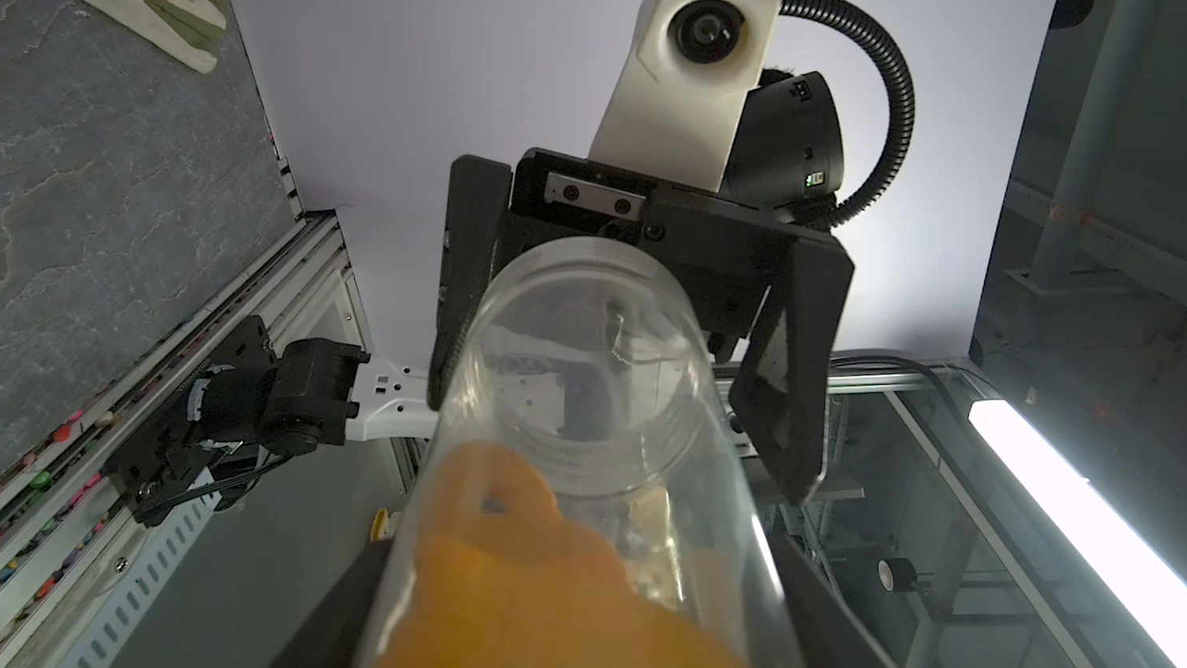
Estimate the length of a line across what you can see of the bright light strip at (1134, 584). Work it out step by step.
Real size ≈ 5.7 cm
Opposite edges: (1119, 599), (1162, 559)
Size in pixels = √((1162 − 1119)² + (599 − 559)²) = 59 px
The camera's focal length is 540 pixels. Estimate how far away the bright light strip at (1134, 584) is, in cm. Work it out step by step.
Depth = focal length × real size / size in pixels = 540 × 5.7 / 59 = 52.2 cm
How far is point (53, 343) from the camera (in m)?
0.357
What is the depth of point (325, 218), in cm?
72.9
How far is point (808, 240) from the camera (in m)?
0.159
